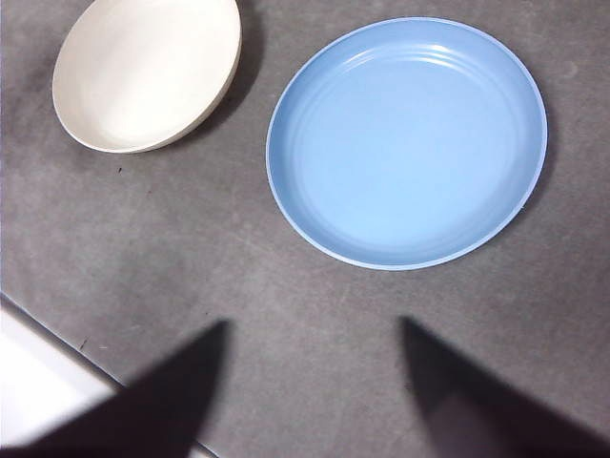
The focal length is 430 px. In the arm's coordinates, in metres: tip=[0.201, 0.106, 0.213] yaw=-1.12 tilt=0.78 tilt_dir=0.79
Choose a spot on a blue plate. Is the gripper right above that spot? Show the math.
Blue plate: at (408, 140)
Spot straight below the gripper: (398, 365)
Offset right in the picture ~ 0.018 m
Offset up in the picture ~ 0.167 m
Picture right, in the arm's axes = (cos(yaw), sin(yaw)) = (cos(-1.12), sin(-1.12)) = (0.436, -0.900)
Picture up, in the arm's axes = (-sin(yaw), cos(yaw)) = (0.900, 0.436)
Move = offset right * picture right + offset up * picture up = 0.018 * (0.436, -0.900) + 0.167 * (0.900, 0.436) = (0.158, 0.057) m
New position = tip + move = (0.201, 0.106) + (0.158, 0.057) = (0.359, 0.163) m
Length of the move = sqrt(0.158**2 + 0.057**2) = 0.168 m
Lined up (within 0.02 m)? 0.168 >= 0.02, so no
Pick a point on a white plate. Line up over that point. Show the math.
White plate: at (146, 72)
Spot straight below the gripper: (398, 365)
Offset right in the picture ~ -0.220 m
Offset up in the picture ~ 0.268 m
Picture right, in the arm's axes = (cos(yaw), sin(yaw)) = (cos(-1.12), sin(-1.12)) = (0.436, -0.900)
Picture up, in the arm's axes = (-sin(yaw), cos(yaw)) = (0.900, 0.436)
Move = offset right * picture right + offset up * picture up = -0.220 * (0.436, -0.900) + 0.268 * (0.900, 0.436) = (0.145, 0.315) m
New position = tip + move = (0.201, 0.106) + (0.145, 0.315) = (0.346, 0.421) m
Length of the move = sqrt(0.145**2 + 0.315**2) = 0.347 m
Lined up before moving (within 0.02 m)? 0.347 >= 0.02, so no
